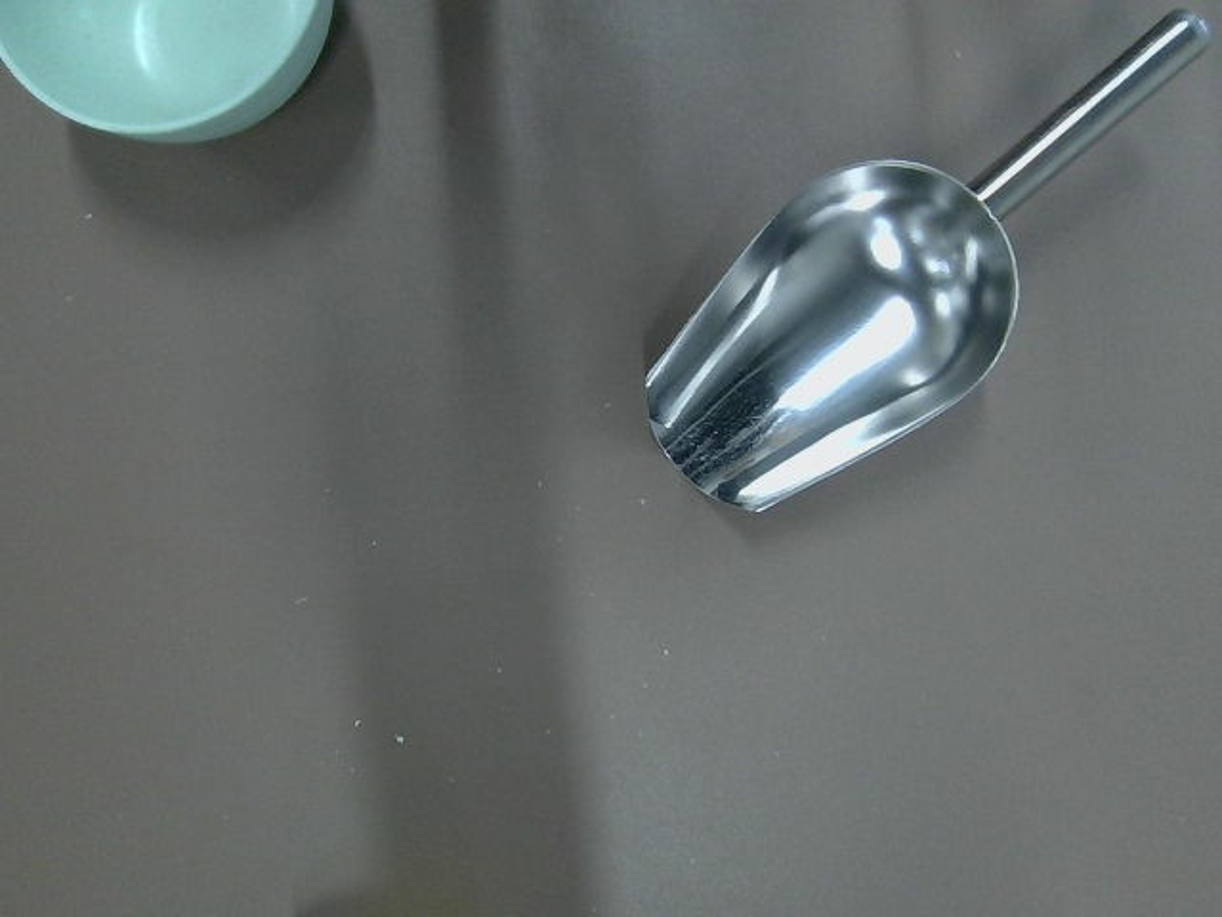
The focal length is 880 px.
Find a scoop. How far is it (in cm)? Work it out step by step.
Position in the image: (842, 346)
Opposite edges: (693, 483), (1118, 57)
Span in the image = √((1118 − 693)² + (483 − 57)²) = 602 px
Actual span ≈ 21.8 cm
Distance from the camera = focal length × actual span ÷ span in the image = 880 × 21.8 ÷ 602 = 31.9 cm
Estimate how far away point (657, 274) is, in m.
0.370
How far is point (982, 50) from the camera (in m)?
0.364
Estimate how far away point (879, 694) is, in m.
0.364
